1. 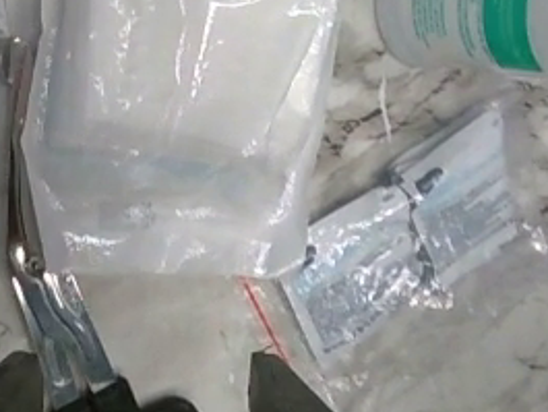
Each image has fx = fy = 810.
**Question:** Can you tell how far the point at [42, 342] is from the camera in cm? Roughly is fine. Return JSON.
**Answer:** {"estimate_cm": 21}

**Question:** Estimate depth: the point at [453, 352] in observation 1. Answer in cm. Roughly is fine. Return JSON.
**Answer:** {"estimate_cm": 32}

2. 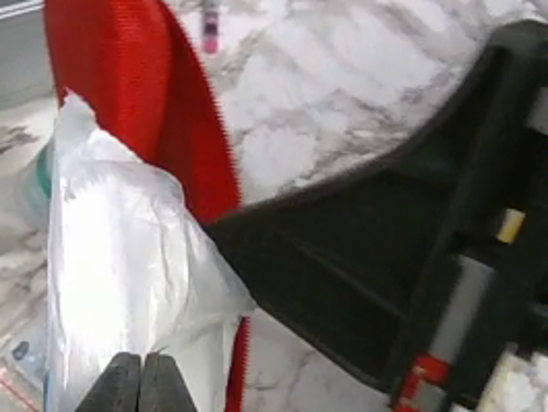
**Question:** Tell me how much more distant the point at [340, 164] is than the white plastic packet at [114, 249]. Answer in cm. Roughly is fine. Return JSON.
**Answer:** {"estimate_cm": 45}

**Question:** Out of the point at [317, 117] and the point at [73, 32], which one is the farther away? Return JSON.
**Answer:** {"estimate": "point at [317, 117]"}

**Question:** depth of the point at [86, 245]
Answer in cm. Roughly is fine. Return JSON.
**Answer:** {"estimate_cm": 15}

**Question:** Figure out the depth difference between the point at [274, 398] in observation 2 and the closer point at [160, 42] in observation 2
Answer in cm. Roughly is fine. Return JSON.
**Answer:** {"estimate_cm": 28}

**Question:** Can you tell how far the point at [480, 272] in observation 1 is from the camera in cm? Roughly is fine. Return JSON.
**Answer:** {"estimate_cm": 32}

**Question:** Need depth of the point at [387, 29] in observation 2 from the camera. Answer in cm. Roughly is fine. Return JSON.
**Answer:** {"estimate_cm": 68}

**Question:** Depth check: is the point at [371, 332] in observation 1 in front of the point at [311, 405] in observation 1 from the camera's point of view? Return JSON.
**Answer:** {"estimate": false}

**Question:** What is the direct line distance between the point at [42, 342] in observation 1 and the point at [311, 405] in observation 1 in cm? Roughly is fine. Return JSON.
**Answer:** {"estimate_cm": 12}

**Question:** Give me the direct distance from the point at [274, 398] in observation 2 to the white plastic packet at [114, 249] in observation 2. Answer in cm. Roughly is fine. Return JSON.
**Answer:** {"estimate_cm": 37}

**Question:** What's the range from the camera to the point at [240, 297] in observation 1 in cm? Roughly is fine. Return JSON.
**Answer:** {"estimate_cm": 25}

